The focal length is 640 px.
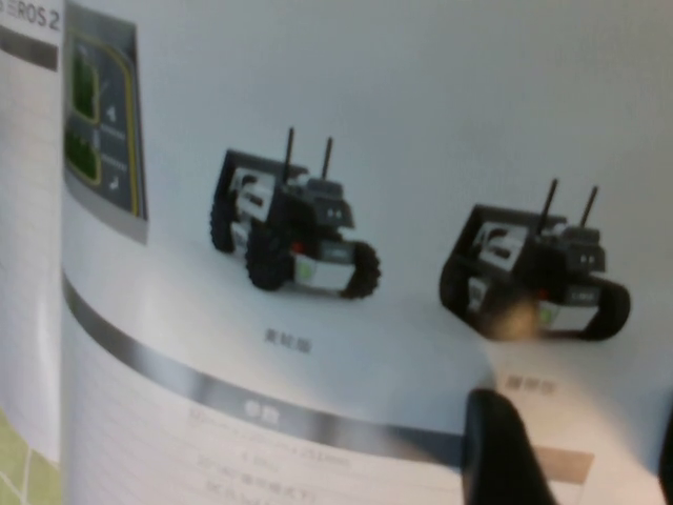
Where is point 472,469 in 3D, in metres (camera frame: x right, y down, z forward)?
(0.019, 0.028, 0.088)

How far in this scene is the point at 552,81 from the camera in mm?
105

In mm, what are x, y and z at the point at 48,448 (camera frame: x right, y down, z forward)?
(-102, 65, 231)

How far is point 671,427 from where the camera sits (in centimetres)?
11.8

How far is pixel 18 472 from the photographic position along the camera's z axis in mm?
248

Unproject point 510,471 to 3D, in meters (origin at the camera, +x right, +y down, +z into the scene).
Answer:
(0.024, 0.027, 0.086)

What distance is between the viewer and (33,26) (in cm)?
17.3

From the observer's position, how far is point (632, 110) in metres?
0.102

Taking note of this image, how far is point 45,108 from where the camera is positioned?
180 millimetres

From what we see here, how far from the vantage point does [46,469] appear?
236mm

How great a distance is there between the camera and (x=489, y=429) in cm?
9.7

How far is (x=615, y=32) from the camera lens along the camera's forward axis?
99mm
